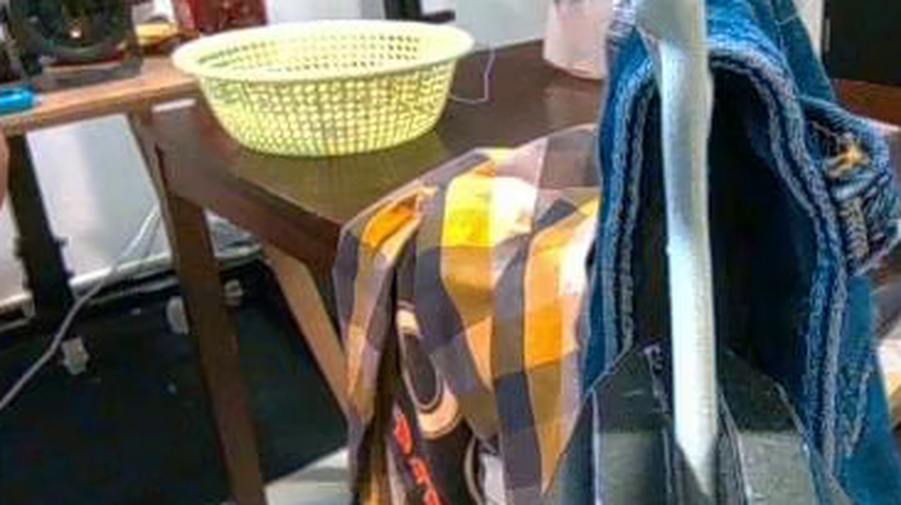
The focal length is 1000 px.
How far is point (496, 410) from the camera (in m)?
0.638
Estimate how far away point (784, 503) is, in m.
0.076
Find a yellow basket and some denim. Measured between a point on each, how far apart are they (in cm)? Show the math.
Yellow basket: pixel (306, 89), depth ≈ 87.1 cm
Denim: pixel (803, 195), depth ≈ 11.3 cm
Gap in the image plane ≈ 30.4 cm
Depth gap = 87.1 - 11.3 = 75.8 cm
Straight-line distance = √(gap in the image plane² + depth gap²) = √(30.4² + 75.8²) = 81.7 cm
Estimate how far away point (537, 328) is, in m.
0.588
